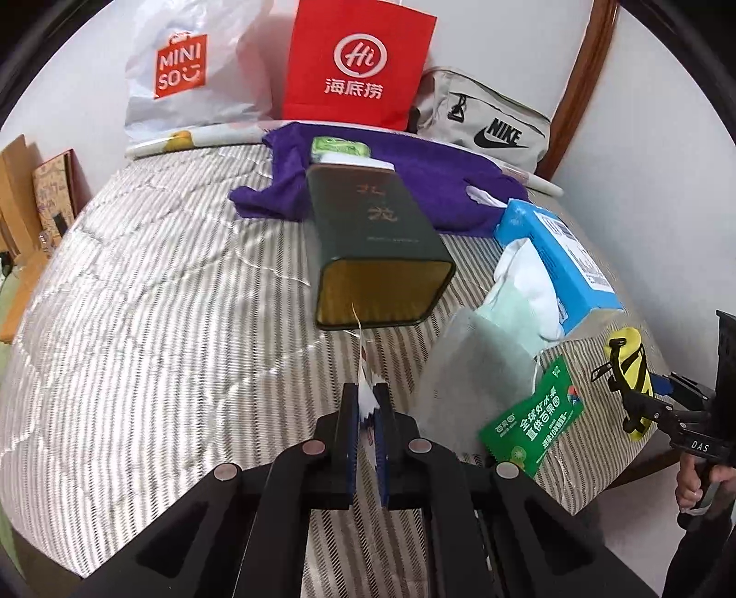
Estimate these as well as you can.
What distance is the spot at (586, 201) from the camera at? roughly 0.539 m
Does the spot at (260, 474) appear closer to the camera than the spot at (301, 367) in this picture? yes
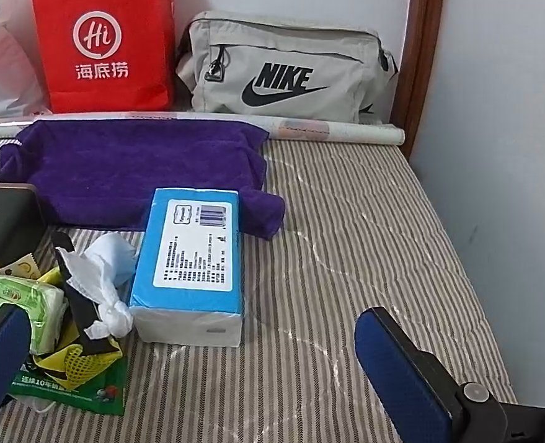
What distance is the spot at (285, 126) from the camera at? roughly 0.598 m
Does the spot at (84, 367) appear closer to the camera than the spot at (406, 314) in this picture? yes
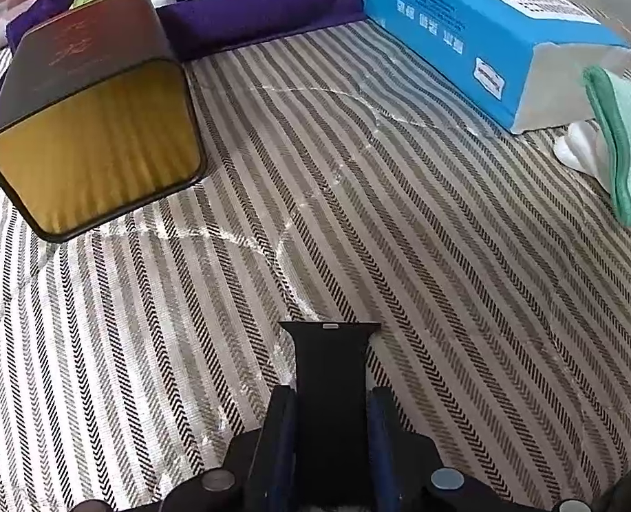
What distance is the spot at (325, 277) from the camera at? roughly 0.148 m
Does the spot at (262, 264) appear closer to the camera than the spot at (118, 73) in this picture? no
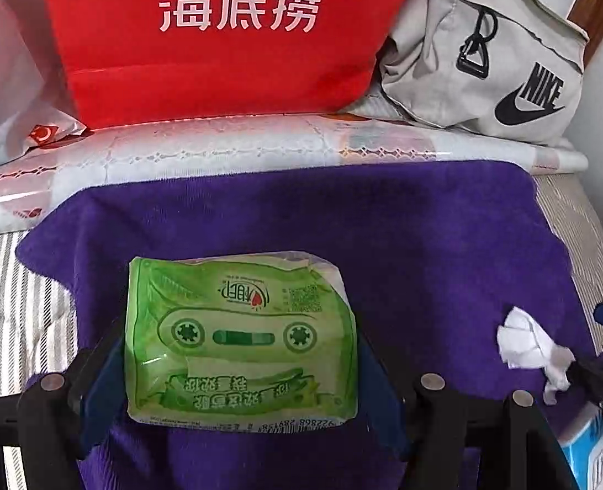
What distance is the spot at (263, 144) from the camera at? roughly 0.184 m
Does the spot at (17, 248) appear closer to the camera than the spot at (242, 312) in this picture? no
